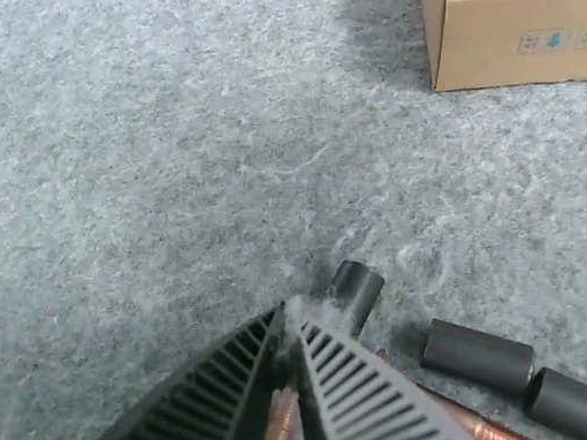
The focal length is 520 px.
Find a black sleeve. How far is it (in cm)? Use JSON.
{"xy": [352, 291], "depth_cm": 18.5}
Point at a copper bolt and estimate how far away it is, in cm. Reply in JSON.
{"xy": [277, 424], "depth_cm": 17.4}
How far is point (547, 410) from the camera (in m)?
0.160
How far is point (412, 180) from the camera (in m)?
0.219
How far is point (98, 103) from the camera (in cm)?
26.7
